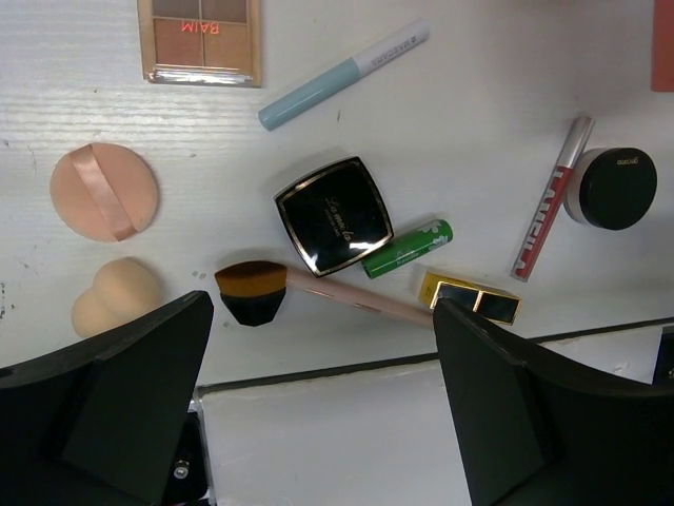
Which of the surface at (x=155, y=78) and the surface at (x=414, y=129) is at the front, depth-wise? -> the surface at (x=155, y=78)
Which of the surface at (x=249, y=302) and the surface at (x=478, y=424) is at the front, depth-wise? -> the surface at (x=478, y=424)
If I drew a straight line from the surface at (x=249, y=302) to the surface at (x=155, y=78), how long would it be, in cm? -> 15 cm
Report the point-to-point distance between the surface at (x=414, y=129) and the surface at (x=382, y=177). (Unit: cm) -> 4 cm
camera to the surface at (x=6, y=286) distance pls
(Unit: cm) -> 25 cm
Give me the depth of the surface at (x=342, y=337). (Unit: cm) -> 31 cm
I'm checking: the surface at (x=382, y=177) further than 22 cm from the camera? Reply YES or NO. -> YES
